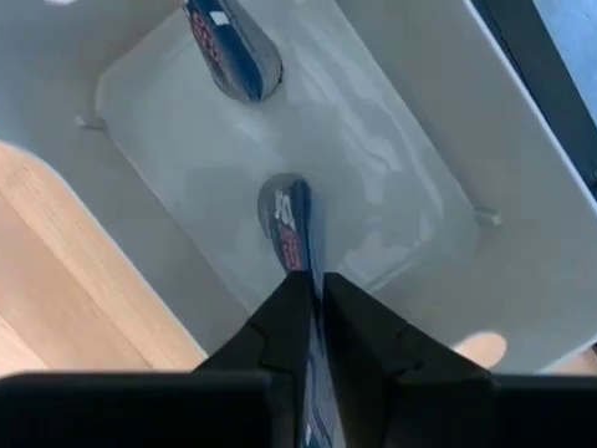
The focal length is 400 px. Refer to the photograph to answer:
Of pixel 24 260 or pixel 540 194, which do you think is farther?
pixel 24 260

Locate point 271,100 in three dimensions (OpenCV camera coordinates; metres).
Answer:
(-0.013, -0.059, 0.190)

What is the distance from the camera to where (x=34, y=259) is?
0.207 meters

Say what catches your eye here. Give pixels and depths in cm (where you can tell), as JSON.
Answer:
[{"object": "dark tube", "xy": [292, 230]}, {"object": "grey tray", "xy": [530, 162], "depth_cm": 13.2}]

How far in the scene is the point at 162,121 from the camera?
19.2 cm

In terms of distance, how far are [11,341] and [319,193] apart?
18.8 cm

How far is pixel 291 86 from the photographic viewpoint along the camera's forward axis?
0.189 meters

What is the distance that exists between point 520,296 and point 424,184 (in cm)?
6.5

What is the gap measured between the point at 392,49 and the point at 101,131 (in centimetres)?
13.8

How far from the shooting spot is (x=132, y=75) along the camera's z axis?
0.617 feet

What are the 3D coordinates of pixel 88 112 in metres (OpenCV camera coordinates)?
(-0.098, -0.052, 0.184)

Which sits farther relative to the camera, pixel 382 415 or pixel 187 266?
pixel 187 266

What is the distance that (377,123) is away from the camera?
0.191 metres

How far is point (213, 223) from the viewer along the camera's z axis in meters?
0.201

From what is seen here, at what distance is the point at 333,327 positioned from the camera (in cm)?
9.2

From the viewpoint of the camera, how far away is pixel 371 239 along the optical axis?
0.202 meters

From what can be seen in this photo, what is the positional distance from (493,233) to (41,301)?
0.763 ft

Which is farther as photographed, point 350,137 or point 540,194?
point 350,137
